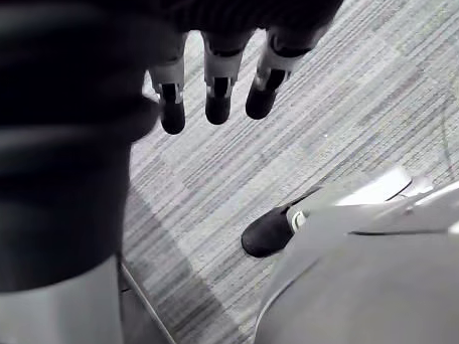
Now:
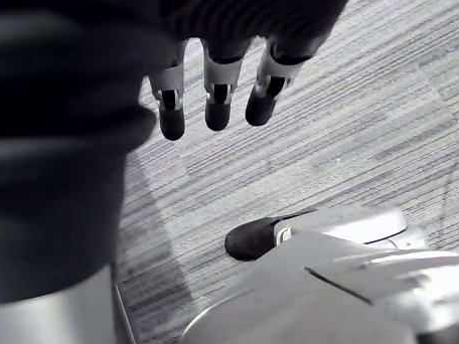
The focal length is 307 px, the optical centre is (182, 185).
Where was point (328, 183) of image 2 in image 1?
[323, 160]
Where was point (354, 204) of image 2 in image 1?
[355, 172]
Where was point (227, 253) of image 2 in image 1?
[247, 254]
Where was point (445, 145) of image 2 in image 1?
[419, 95]
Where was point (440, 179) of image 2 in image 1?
[425, 128]
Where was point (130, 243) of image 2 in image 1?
[147, 271]
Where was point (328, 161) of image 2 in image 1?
[317, 139]
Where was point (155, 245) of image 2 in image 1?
[173, 266]
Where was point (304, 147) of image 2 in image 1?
[290, 132]
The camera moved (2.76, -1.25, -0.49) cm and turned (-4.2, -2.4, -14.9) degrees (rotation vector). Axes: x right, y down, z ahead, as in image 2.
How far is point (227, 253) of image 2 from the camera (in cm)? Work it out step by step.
In image 1: (247, 254)
Lens distortion: small
Without the rotation = (247, 254) rotated by (4.2, 2.4, 14.9) degrees = (242, 247)
Disparity in x = 242 − 227 = 15 px
Pixels from centre = 242 − 182 = 60 px
Depth = (focal length × move right − pixels from centre × move ahead) ÷ disparity = (307 × 2.76 − 60 × (-0.49)) ÷ 15 = (847.32 − (-29.4)) ÷ 15 = 876.72 ÷ 15 = 58.4 cm
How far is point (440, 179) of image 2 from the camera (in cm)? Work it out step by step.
In image 1: (425, 128)
Lens distortion: small
Without the rotation = (425, 128) rotated by (4.2, 2.4, 14.9) degrees = (459, 172)
Disparity in x = 459 − 440 = 19 px
Pixels from centre = 459 − 182 = 277 px
Depth = (focal length × move right − pixels from centre × move ahead) ÷ disparity = (307 × 2.76 − 277 × (-0.49)) ÷ 19 = (847.32 − (-135.73)) ÷ 19 = 983.05 ÷ 19 = 51.7 cm
